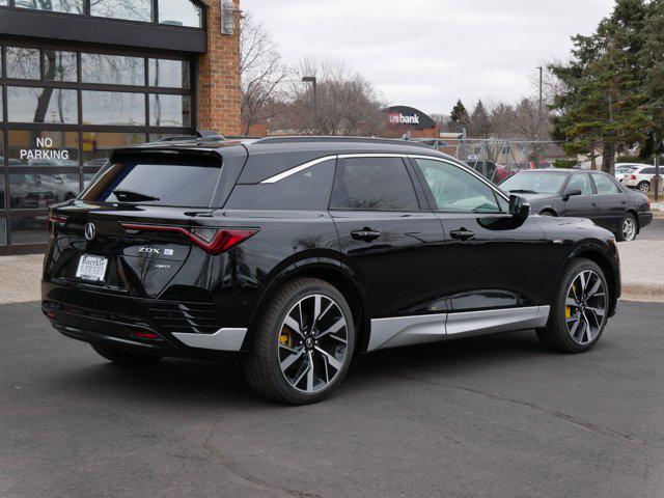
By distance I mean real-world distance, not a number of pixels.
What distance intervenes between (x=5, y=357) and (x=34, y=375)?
761 millimetres

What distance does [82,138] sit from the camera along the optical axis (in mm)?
14750

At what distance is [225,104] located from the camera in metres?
15.8

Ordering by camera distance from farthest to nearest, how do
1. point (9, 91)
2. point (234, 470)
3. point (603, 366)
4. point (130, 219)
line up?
point (9, 91)
point (603, 366)
point (130, 219)
point (234, 470)

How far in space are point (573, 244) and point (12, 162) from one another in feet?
31.7

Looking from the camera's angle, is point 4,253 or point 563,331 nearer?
point 563,331

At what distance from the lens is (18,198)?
1413cm

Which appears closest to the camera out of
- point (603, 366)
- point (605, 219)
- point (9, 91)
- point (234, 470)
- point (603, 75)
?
point (234, 470)

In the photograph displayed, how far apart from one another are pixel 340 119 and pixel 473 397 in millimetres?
43338

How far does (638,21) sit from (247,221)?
131 ft

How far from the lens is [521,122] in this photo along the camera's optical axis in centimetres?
7306

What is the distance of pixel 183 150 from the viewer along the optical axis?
5.75 meters

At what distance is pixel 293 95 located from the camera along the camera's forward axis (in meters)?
50.2

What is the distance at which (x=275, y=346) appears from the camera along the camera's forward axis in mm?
5414

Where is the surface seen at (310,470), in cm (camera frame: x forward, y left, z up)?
(443, 10, -108)

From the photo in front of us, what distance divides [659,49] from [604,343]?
105ft

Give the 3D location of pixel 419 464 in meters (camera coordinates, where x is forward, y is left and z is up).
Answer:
(4.57, -0.44, -1.08)

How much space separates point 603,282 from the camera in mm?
7609

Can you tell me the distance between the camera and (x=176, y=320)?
207 inches

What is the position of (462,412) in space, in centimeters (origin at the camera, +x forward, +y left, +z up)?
(557, -80, -100)

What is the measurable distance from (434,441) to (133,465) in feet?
5.30

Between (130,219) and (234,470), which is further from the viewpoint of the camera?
(130,219)

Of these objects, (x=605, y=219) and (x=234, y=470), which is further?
(x=605, y=219)
